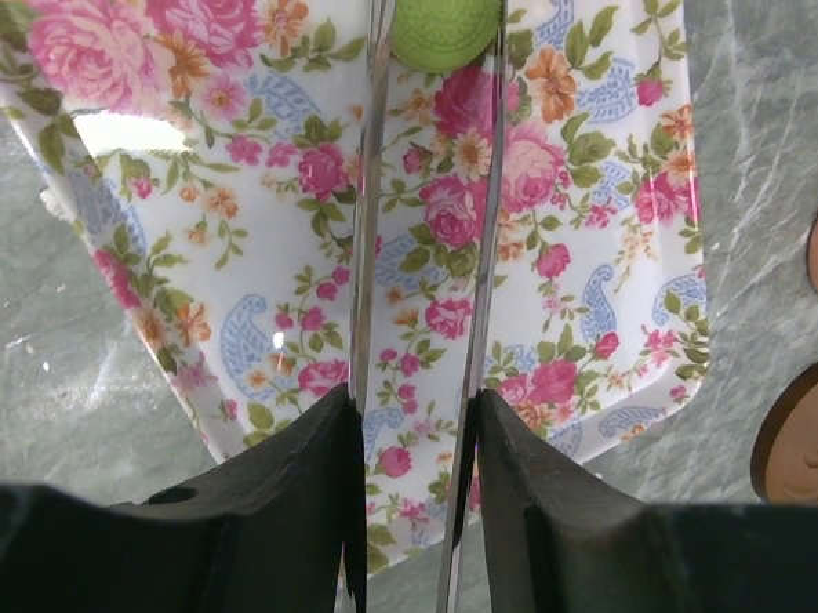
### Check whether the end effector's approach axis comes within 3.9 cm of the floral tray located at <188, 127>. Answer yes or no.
no

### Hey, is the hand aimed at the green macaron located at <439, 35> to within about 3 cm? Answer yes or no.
no

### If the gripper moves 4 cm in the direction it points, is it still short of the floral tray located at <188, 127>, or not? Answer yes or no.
yes

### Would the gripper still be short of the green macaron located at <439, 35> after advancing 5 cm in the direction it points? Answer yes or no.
yes

